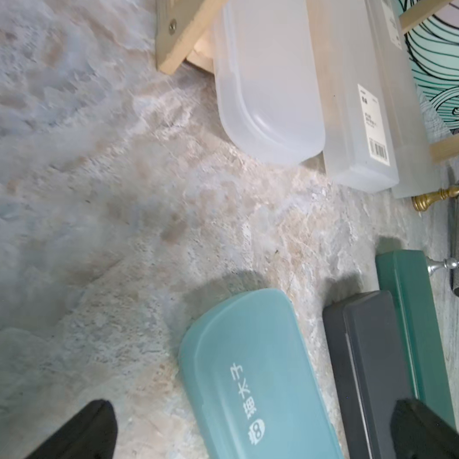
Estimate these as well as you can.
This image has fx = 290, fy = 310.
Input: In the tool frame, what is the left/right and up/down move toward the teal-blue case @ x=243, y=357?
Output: left: 0.5 cm; down: 2.5 cm
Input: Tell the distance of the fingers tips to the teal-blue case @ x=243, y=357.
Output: 5.2 cm
